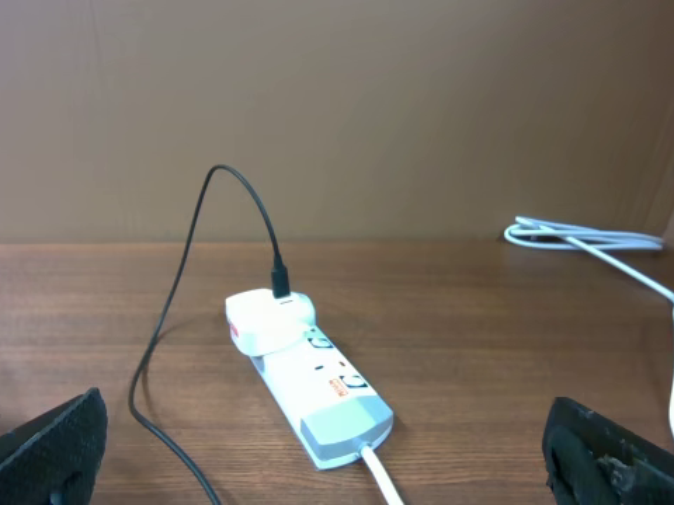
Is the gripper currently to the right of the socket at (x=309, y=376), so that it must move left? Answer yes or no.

Yes

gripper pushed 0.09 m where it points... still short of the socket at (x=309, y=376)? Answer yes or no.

Yes

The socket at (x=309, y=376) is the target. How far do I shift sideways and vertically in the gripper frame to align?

Left by 0.014 m and down by 0.162 m

